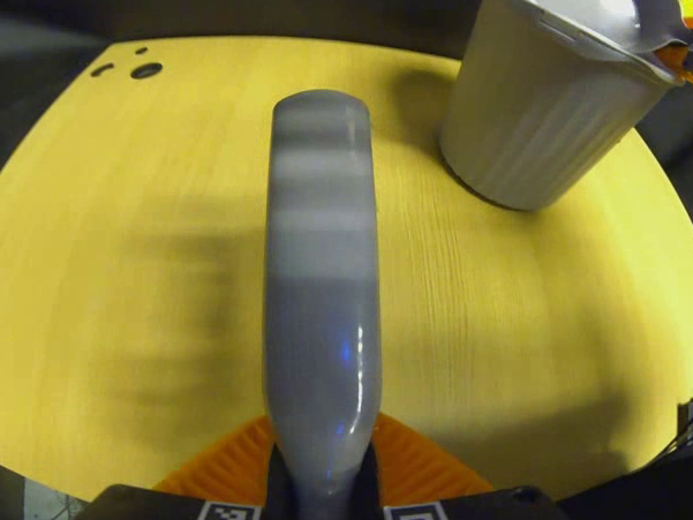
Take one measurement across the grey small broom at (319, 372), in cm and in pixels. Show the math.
Physical span ~ 3.6 cm
Edge pixels: (264, 372), (381, 372)
Apparent span = 381 - 264 = 117 px
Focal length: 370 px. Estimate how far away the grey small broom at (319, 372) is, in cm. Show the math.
Distance from the camera = focal length * physical span / apparent span = 370 * 3.6 / 117 = 11.4 cm
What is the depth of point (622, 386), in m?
0.255
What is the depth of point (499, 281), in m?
0.315
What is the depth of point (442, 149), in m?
0.377
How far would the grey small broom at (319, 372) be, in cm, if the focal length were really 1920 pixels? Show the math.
Distance from the camera = focal length * physical span / apparent span = 1920 * 3.6 / 117 = 59.1 cm
